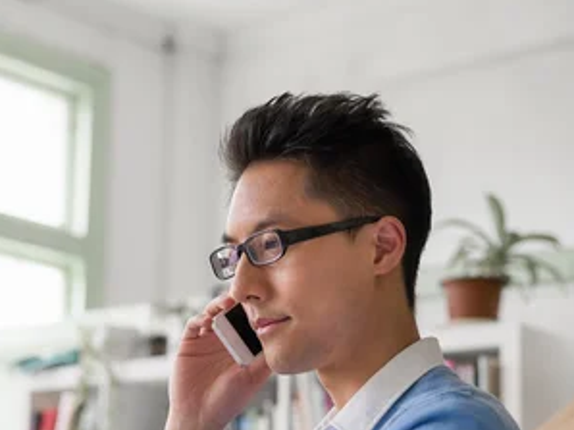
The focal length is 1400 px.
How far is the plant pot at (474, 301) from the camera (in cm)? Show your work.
Endpoints: (442, 285), (506, 285)
Actual size ≈ 21.5 cm
Apparent size = 506 - 442 = 64 px
Distance from the camera = focal length * actual size / apparent size = 1400 * 21.5 / 64 = 470.3 cm
